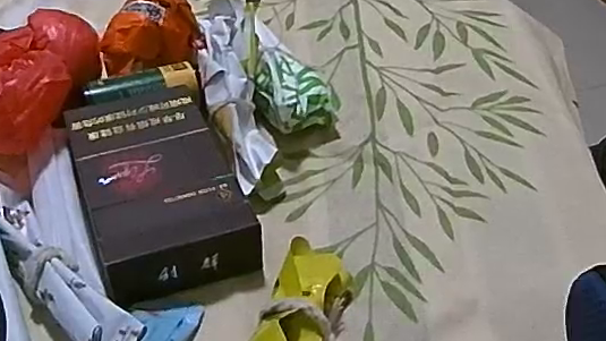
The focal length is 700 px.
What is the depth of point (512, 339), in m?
0.216
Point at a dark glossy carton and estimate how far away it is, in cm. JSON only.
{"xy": [160, 201], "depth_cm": 23.8}
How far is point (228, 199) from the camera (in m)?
0.241
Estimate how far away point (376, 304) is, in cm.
22.9
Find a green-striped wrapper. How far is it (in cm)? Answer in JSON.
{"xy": [296, 99], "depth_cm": 28.5}
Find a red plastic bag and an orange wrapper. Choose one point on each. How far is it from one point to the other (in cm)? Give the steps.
Red plastic bag: pixel (13, 93), depth ≈ 25.4 cm
Orange wrapper: pixel (148, 31), depth ≈ 31.3 cm
Gap in the image plane ≈ 5.1 cm
Depth gap = 31.3 - 25.4 = 5.9 cm
Distance = √(gap in the image plane² + depth gap²) = √(5.1² + 5.9²) = 7.8 cm
